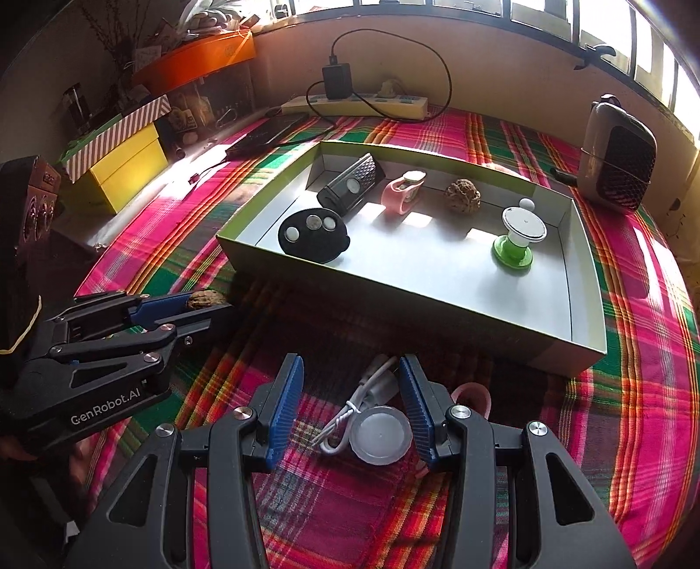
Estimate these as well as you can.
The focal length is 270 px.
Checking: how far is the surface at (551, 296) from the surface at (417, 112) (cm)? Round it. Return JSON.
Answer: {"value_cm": 34}
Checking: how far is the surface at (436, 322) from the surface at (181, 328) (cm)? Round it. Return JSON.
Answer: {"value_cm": 13}
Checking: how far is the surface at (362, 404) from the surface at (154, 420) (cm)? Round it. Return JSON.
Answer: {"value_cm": 13}
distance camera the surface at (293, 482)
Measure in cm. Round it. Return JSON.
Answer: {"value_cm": 11}
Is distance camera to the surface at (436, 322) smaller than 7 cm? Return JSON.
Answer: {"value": false}
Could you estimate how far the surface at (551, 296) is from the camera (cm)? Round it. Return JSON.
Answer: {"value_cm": 15}
